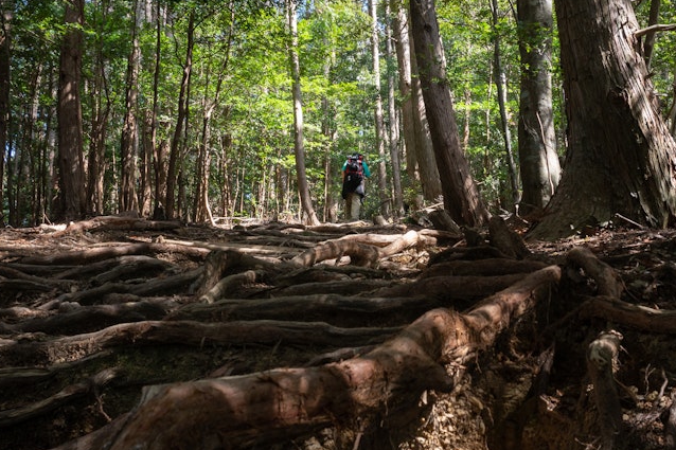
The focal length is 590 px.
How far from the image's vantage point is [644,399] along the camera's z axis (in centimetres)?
273

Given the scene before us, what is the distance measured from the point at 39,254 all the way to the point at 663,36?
38.3 ft

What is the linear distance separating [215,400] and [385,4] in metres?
15.6

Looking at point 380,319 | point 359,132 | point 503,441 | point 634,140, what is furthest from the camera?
point 359,132

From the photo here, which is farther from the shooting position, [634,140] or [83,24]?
[83,24]

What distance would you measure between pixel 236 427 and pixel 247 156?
104 feet

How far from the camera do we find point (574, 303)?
3.72 m

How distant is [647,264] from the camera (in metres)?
3.88

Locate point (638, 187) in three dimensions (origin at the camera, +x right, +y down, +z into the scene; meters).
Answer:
(2.84, -0.35, 5.31)

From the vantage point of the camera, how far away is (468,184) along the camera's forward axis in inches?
322

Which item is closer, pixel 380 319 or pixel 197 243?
pixel 380 319

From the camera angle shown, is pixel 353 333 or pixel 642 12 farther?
pixel 642 12

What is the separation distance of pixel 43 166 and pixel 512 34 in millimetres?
13979

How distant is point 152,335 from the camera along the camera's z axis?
394 cm

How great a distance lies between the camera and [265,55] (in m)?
16.8

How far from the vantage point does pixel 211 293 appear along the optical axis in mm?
4611

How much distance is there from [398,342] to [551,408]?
1040 mm

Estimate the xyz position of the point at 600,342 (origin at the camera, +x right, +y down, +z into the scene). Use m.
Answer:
(1.29, 0.58, 2.82)

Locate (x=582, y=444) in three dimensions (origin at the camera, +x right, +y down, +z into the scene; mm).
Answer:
(1164, 1043, 2768)

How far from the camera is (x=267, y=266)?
18.3 feet

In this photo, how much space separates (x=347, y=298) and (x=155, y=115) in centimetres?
877

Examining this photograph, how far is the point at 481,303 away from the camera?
342cm

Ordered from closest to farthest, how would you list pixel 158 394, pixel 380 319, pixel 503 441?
pixel 158 394
pixel 503 441
pixel 380 319
